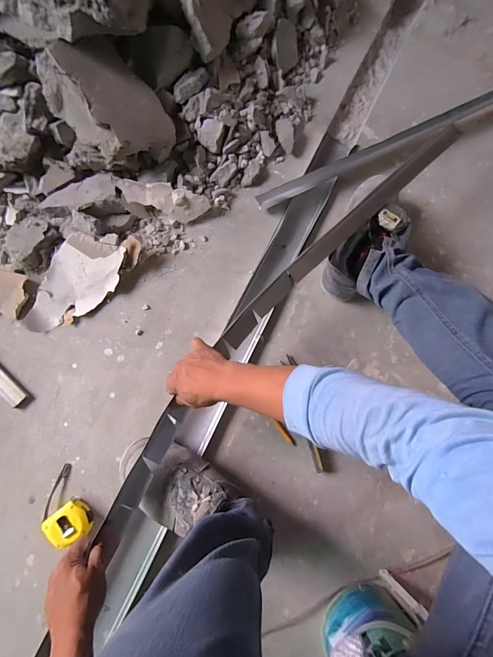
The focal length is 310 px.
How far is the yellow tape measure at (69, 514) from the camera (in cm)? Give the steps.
Opposite edges: (66, 463), (66, 548)
Actual size ~ 15.4 cm
Size in pixels = 548 - 463 = 85 px
Distance = focal length * actual size / size in pixels = 310 * 15.4 / 85 = 56.2 cm
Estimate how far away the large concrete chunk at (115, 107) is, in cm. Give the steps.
Opposite edges: (55, 41), (161, 162)
Actual size ~ 33.0 cm
Size in pixels = sqrt((161 - 55)**2 + (162 - 41)**2) = 161 px
Distance = focal length * actual size / size in pixels = 310 * 33.0 / 161 = 63.5 cm
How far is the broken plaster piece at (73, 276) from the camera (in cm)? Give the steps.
Opposite edges: (90, 236), (42, 333)
Actual size ~ 22.2 cm
Size in pixels = sqrt((90 - 42)**2 + (333 - 236)**2) = 108 px
Distance = focal length * actual size / size in pixels = 310 * 22.2 / 108 = 63.7 cm
